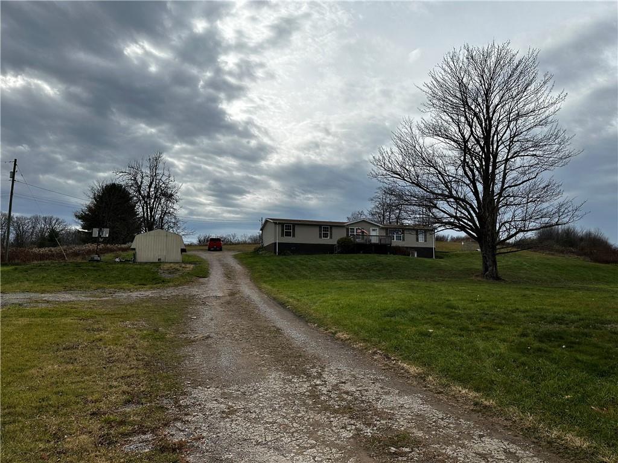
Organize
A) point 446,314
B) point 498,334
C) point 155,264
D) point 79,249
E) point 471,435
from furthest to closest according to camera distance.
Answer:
1. point 79,249
2. point 155,264
3. point 446,314
4. point 498,334
5. point 471,435

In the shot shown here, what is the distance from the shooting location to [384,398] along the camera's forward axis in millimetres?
5332

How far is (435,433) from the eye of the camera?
13.9 feet

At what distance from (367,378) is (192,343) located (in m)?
4.50

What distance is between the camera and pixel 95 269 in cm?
2488

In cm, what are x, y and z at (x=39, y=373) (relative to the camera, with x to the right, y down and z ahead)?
(-438, 231, 608)

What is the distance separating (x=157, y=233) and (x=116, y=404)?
89.8ft

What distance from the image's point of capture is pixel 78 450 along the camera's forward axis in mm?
3738

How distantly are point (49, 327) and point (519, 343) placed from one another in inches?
435

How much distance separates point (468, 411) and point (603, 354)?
3325 millimetres

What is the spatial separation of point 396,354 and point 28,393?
238 inches

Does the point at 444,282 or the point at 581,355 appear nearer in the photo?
the point at 581,355

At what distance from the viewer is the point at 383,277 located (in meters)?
26.0

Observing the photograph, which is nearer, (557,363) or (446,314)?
(557,363)

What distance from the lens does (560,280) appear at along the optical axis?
28.4 metres

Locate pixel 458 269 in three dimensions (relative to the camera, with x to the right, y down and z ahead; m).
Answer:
(12.28, 3.14, 30.59)

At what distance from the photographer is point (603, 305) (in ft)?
35.4

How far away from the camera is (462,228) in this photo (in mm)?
24234

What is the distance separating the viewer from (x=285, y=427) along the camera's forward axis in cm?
438

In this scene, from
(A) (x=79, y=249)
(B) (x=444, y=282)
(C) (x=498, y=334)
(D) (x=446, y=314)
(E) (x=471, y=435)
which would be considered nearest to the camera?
(E) (x=471, y=435)

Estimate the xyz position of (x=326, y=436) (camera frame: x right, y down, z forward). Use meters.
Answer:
(0.19, 2.29, 4.17)

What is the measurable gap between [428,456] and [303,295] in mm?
12479

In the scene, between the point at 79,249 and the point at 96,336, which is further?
the point at 79,249
